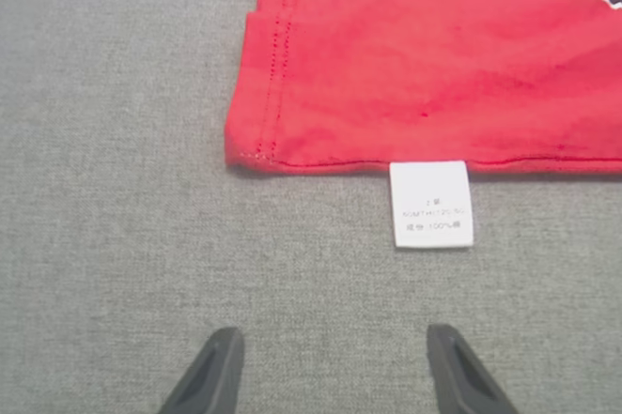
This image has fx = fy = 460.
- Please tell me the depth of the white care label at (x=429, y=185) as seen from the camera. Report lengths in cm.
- 15 cm
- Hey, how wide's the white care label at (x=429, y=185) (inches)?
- 1 in
